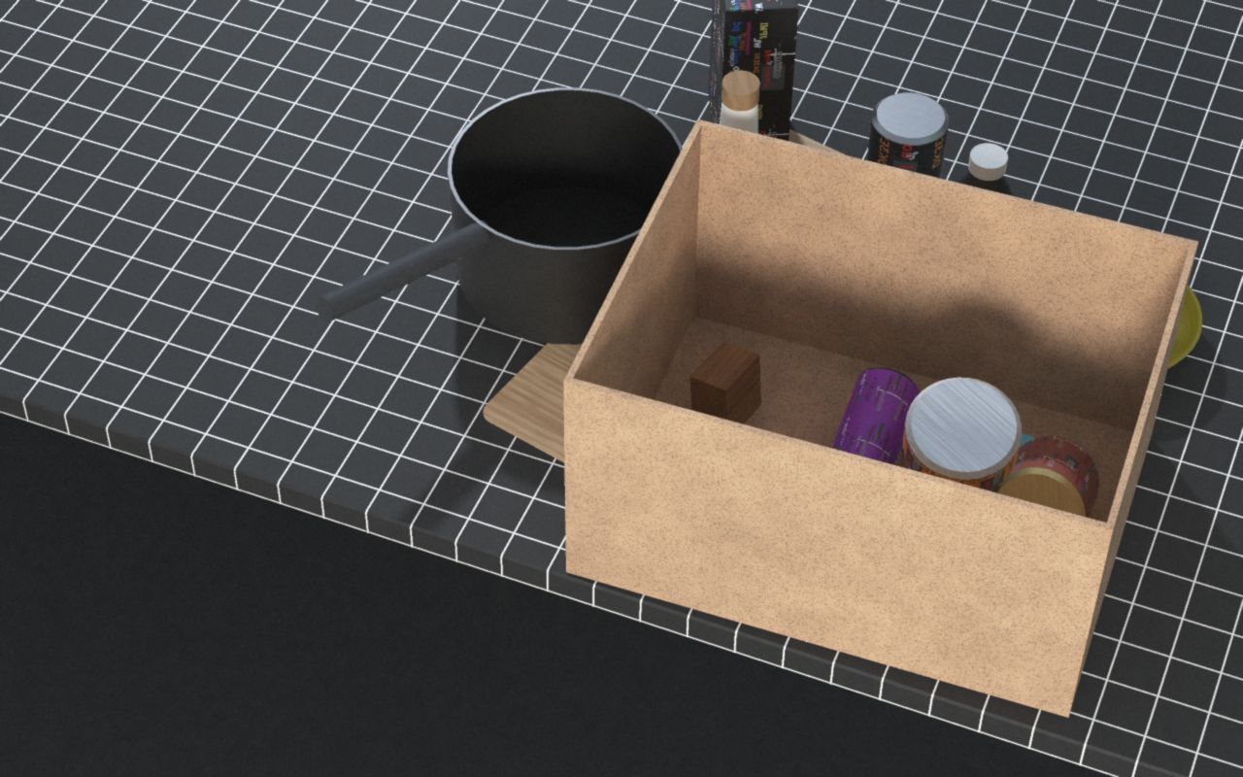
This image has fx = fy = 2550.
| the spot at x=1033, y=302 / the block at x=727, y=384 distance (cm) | 25 |
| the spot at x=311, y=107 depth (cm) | 236 |
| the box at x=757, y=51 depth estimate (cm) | 222 |
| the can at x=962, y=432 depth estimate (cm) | 186 |
